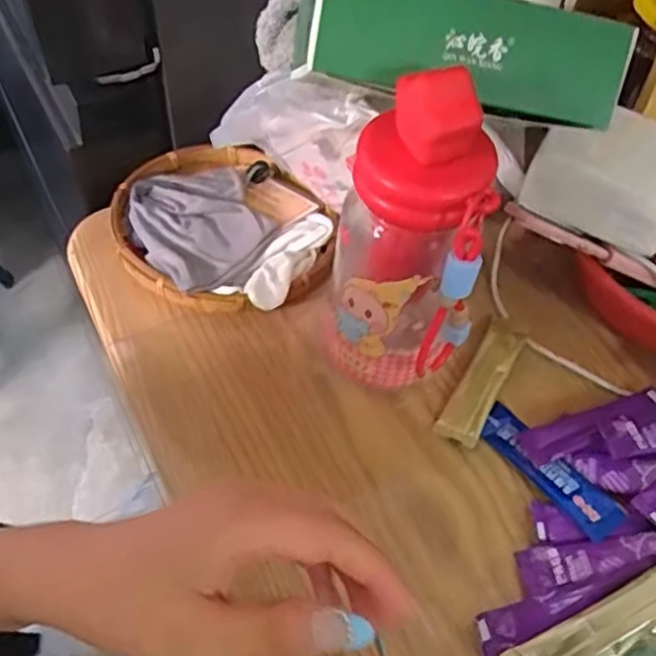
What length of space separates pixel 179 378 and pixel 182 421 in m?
0.029

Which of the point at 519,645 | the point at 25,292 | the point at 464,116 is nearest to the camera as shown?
the point at 464,116

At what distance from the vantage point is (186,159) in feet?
1.719

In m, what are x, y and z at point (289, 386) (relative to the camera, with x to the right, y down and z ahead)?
(-0.026, 0.040, 0.459)

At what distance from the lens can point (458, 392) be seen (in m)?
0.422

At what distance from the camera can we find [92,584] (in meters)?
0.255

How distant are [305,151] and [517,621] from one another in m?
0.306

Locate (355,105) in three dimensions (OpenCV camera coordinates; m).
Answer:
(0.016, -0.131, 0.393)

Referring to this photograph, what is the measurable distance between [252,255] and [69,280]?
964 millimetres

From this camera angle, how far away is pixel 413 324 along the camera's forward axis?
36.2 cm

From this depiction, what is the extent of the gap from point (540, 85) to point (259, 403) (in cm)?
26.0

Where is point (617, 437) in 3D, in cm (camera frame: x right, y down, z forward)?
(17.0, 6.4, 39.5)

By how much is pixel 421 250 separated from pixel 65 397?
1028 millimetres

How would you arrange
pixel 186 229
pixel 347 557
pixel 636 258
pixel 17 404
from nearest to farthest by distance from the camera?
1. pixel 347 557
2. pixel 636 258
3. pixel 186 229
4. pixel 17 404

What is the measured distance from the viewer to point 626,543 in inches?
14.11

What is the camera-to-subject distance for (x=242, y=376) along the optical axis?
45.8 cm

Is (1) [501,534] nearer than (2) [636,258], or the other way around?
(1) [501,534]

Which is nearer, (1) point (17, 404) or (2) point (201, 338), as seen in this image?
(2) point (201, 338)

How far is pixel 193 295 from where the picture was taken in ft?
1.411

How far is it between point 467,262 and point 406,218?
0.036m

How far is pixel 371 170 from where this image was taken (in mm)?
317

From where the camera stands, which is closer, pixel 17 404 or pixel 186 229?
pixel 186 229

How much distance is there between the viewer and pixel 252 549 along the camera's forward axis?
0.245 meters
